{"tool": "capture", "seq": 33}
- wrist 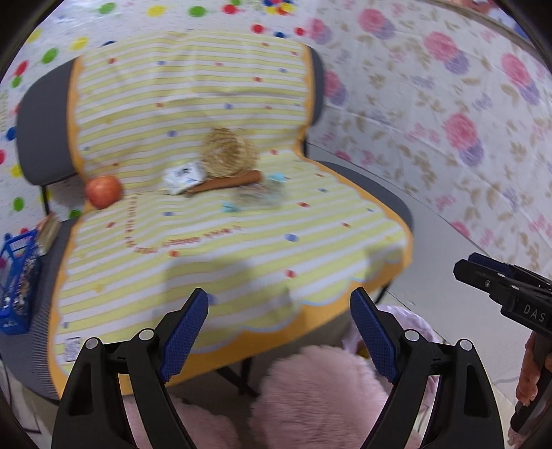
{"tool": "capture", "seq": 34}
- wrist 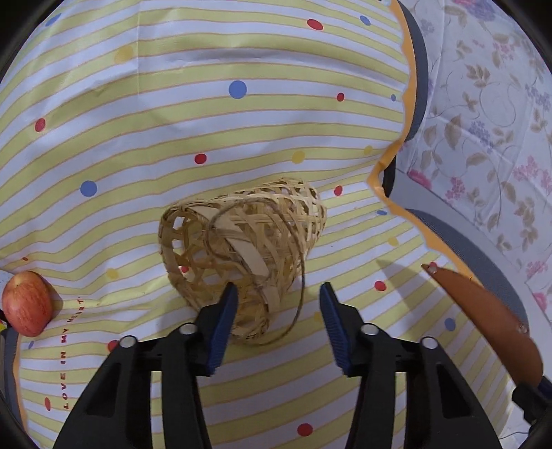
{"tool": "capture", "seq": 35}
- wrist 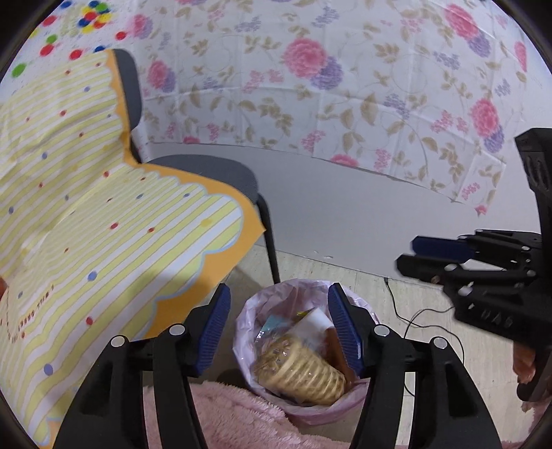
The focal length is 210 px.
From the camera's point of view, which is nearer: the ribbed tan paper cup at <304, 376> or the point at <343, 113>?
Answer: The ribbed tan paper cup at <304, 376>
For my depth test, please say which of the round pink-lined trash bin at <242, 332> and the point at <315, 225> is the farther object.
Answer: The point at <315, 225>
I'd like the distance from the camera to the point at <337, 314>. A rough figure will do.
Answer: 98 mm
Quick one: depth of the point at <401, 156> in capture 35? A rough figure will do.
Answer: 452 mm
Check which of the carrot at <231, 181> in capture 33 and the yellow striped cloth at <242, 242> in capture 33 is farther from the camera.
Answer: The carrot
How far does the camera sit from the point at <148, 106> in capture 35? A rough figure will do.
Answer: 569 mm
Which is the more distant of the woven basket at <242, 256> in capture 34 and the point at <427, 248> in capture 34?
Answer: The point at <427, 248> in capture 34
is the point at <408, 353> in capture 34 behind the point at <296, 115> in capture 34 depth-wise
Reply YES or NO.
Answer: NO
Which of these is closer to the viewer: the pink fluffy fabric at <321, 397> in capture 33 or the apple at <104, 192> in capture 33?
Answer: The pink fluffy fabric
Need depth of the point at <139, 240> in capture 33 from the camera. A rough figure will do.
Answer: 246 mm
